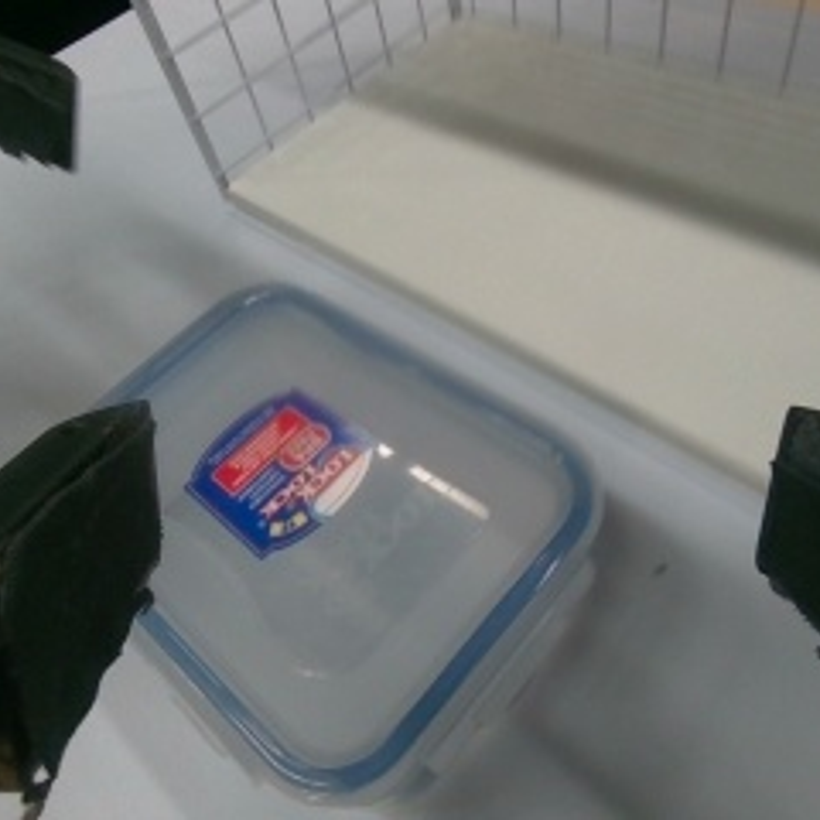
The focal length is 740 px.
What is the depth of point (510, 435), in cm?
16.8
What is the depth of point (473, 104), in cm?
31.4
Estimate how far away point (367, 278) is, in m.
0.272
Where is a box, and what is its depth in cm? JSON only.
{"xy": [363, 527], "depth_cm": 15.9}
